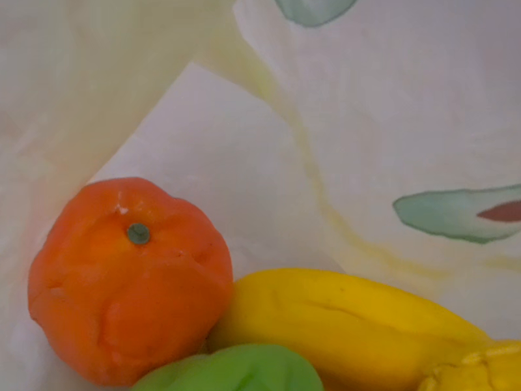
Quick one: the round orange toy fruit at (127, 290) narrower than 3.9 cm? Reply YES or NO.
NO
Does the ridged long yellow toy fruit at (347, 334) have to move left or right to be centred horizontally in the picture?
Left
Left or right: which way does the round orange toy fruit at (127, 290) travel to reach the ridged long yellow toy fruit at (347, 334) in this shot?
Right
